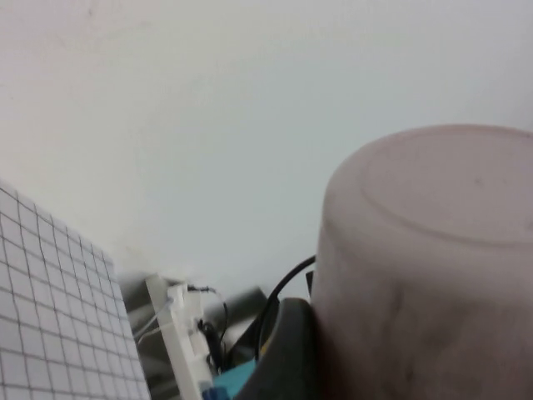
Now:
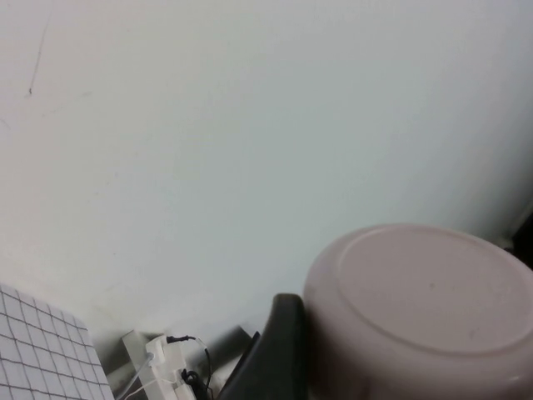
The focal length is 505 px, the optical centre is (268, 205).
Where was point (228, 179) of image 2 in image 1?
[268, 133]
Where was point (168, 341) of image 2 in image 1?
[189, 289]
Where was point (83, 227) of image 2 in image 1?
[121, 162]
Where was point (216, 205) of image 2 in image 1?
[252, 158]
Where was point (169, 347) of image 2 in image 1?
[189, 295]
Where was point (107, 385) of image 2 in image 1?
[126, 320]
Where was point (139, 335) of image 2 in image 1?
[162, 279]
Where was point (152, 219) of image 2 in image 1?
[188, 164]
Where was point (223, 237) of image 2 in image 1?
[255, 192]
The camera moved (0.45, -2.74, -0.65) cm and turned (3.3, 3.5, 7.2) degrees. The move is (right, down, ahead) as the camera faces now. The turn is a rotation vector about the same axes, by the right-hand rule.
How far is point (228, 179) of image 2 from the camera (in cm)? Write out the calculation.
Same point in image 1: (268, 133)
Lens distortion: small
Without the rotation = (268, 133) rotated by (-3.3, -3.5, -7.2) degrees = (230, 165)
Parallax in y = 165 - 179 = -14 px
Pixels from centre = 165 - 205 = -40 px
Depth = (focal length * move down - pixels from centre * move ahead) / parallax = (505 * (-2.74) - (-40) * (-0.65)) / (-14) = (-1383.7 - 26) / (-14) = -1409.7 / (-14) = 100.7 cm
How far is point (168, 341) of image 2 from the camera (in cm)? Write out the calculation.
Same point in image 1: (189, 289)
Lens distortion: small
Without the rotation = (189, 289) rotated by (-3.3, -3.5, -7.2) degrees = (169, 332)
Parallax in y = 332 - 341 = -9 px, too small to triangulate
Depth ~ 167.1 cm
